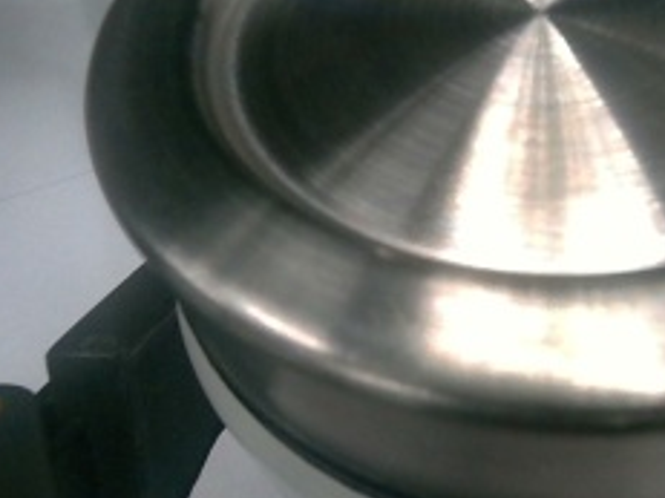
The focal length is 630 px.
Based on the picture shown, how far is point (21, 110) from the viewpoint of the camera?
27.2 centimetres

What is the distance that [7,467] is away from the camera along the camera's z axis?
61 millimetres

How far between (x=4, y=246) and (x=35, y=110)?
67 mm

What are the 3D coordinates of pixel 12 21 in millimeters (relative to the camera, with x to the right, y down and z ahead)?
(-144, -105, 308)

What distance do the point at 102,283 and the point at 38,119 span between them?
0.09 metres

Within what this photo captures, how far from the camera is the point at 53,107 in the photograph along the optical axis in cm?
27.0

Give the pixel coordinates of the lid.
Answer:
[548, 93]

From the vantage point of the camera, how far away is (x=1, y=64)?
0.953ft

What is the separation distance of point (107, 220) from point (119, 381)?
0.17 m

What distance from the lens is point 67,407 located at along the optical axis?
0.07 metres

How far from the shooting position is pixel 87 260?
0.22 meters

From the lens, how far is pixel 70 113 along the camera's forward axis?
0.877 feet

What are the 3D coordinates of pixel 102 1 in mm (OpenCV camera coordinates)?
(-106, -116, 308)

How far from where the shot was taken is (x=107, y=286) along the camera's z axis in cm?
21.6

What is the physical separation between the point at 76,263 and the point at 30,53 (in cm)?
12.3

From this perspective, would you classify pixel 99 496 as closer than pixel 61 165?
Yes
